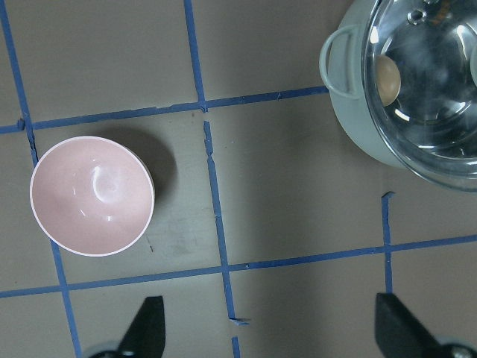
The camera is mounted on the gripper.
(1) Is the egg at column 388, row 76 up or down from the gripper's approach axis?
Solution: up
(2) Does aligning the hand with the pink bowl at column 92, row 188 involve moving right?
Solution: no
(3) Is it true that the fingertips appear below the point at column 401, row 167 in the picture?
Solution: yes
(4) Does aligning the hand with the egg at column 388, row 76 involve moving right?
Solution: yes
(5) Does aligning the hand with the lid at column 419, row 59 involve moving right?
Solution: yes
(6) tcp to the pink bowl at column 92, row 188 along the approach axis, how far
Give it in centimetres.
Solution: about 31.2 cm
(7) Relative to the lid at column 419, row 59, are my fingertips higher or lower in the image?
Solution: lower
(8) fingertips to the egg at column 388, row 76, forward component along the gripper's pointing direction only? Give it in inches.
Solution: about 9.7 in
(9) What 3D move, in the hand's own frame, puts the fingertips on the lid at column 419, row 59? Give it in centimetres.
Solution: right 20.5 cm / up 17.5 cm / forward 28.6 cm
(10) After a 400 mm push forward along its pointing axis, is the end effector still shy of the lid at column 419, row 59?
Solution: no
